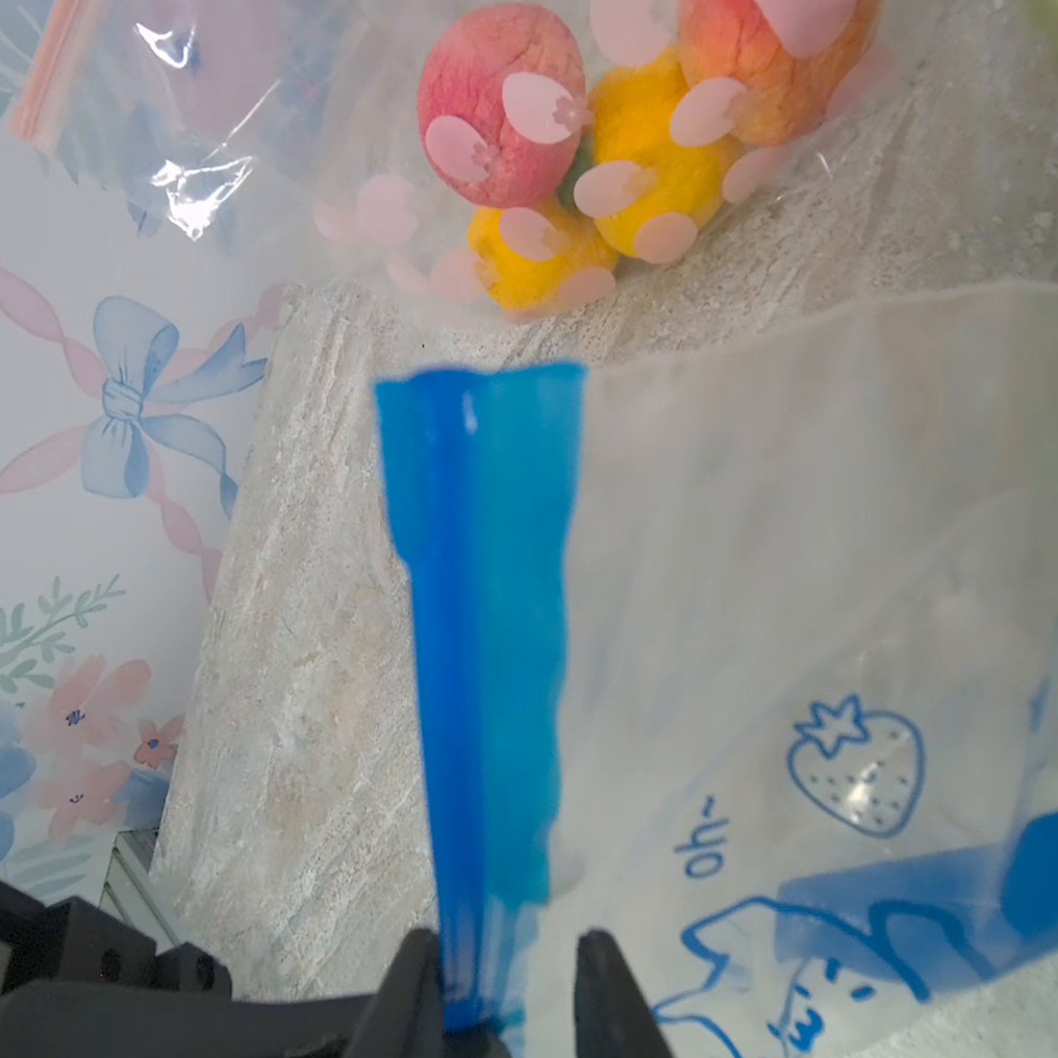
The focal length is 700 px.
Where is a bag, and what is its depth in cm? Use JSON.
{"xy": [576, 95], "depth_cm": 21.5}
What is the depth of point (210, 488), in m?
0.600
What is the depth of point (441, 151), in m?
0.246
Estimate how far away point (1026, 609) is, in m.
0.203
